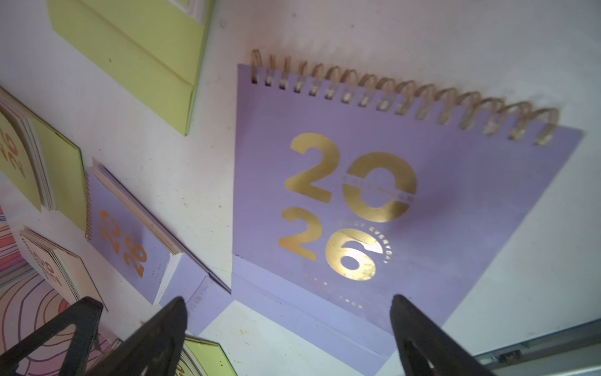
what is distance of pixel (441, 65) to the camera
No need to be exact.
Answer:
10 cm.
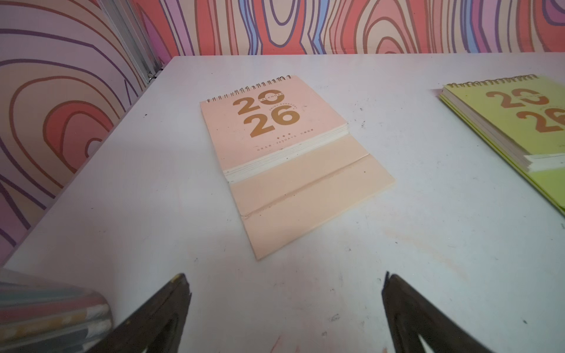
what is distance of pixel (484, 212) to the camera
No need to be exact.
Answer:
18 cm.
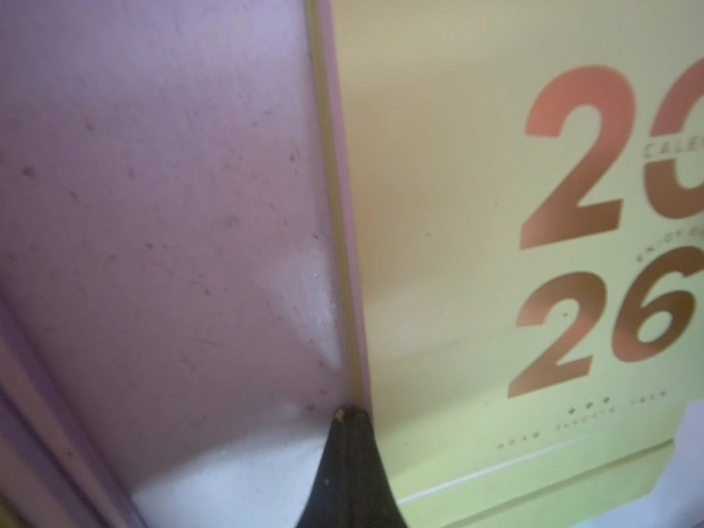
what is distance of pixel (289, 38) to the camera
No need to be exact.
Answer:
6 cm.
